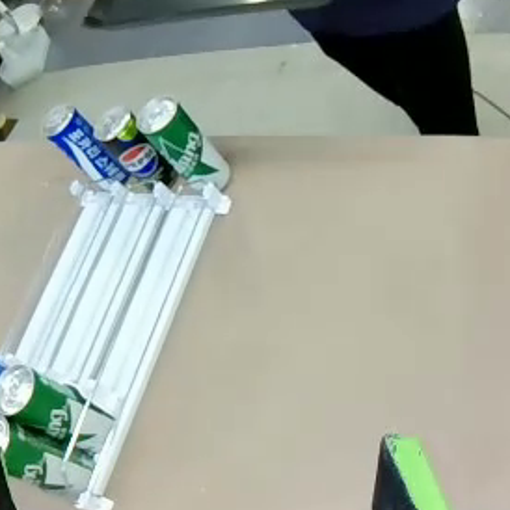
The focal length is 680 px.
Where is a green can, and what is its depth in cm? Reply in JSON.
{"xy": [26, 397], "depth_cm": 59.7}
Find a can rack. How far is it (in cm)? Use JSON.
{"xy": [105, 309], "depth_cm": 79.5}
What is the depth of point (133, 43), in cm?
281.1
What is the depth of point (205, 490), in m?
0.621
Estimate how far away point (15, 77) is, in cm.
315.3
